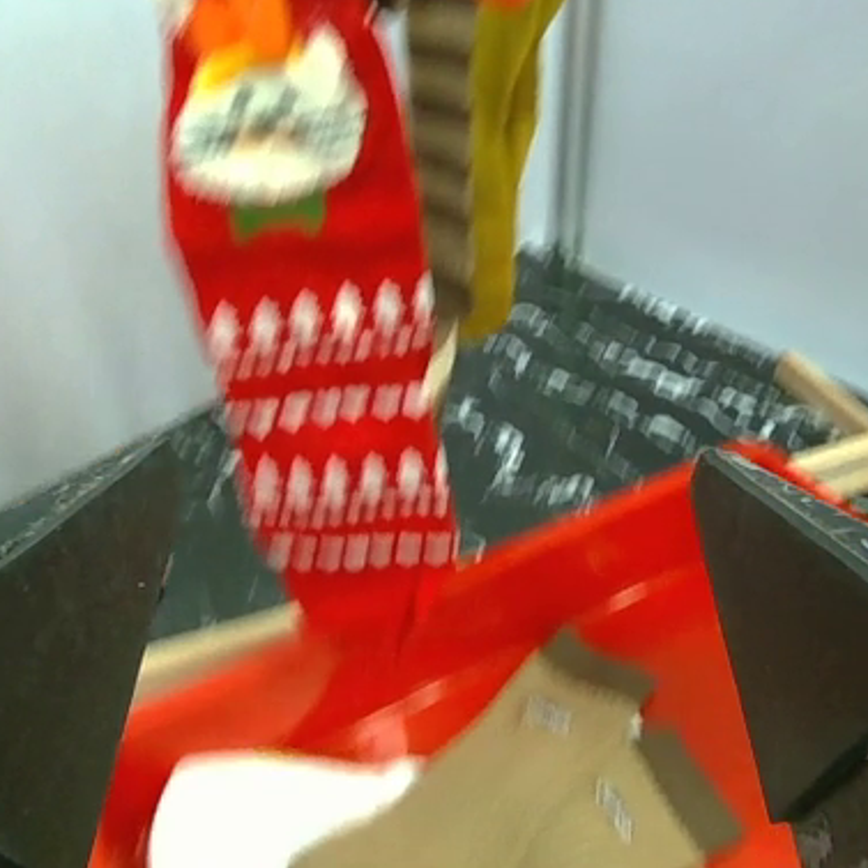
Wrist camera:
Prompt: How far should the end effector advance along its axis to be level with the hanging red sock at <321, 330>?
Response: 11.8 cm

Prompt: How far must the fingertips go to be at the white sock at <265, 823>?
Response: 35.2 cm

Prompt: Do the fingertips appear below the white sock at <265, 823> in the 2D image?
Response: no

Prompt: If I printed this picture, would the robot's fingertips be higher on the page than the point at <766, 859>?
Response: yes

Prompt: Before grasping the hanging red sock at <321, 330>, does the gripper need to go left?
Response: yes

